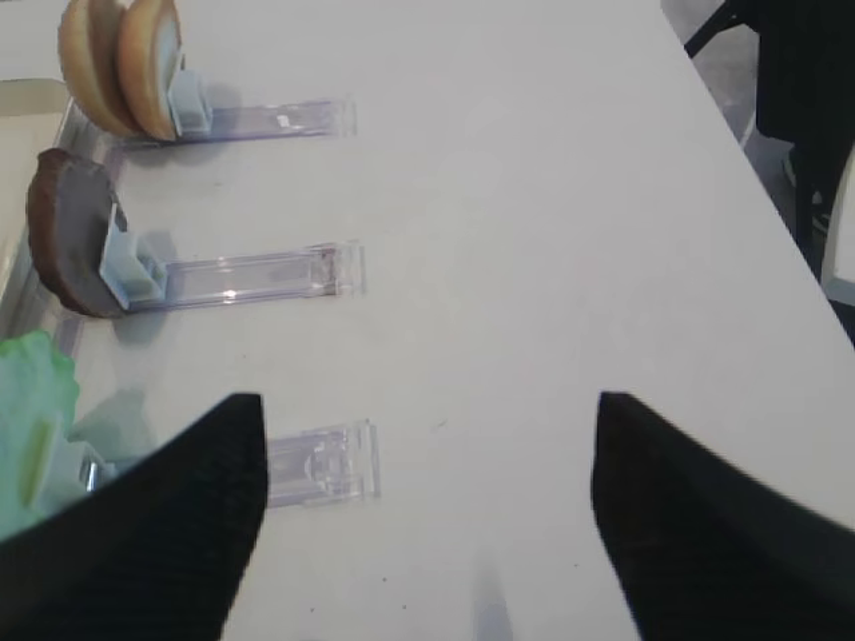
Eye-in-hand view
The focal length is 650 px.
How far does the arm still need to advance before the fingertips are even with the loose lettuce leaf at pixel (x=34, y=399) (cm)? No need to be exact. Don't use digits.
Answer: Fourteen centimetres
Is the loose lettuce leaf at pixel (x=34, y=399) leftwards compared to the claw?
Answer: Yes
